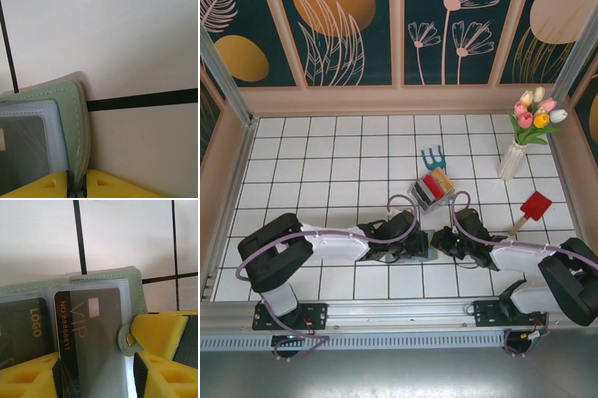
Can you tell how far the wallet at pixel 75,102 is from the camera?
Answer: 8.7cm
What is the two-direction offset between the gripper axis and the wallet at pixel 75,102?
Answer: 0.1cm to the left, 3.2cm up
